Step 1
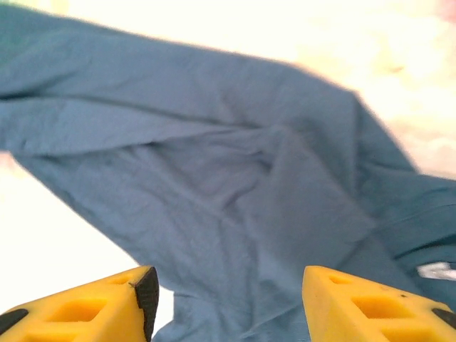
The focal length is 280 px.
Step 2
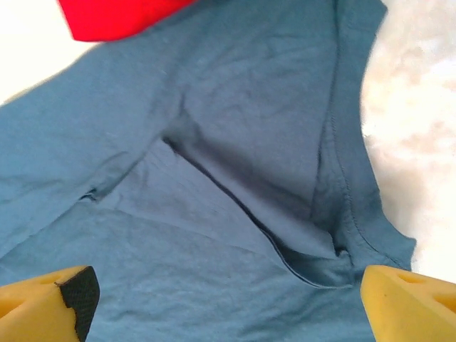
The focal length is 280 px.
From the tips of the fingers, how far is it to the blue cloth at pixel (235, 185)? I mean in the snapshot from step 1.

~13.9 centimeters.

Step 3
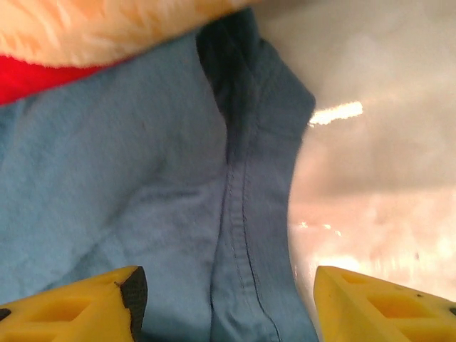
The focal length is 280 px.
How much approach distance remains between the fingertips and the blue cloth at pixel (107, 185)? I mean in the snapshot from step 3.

~1.7 centimeters.

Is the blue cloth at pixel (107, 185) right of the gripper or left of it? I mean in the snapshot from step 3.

Left.

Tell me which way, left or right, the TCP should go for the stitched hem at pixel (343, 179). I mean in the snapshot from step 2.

Right.

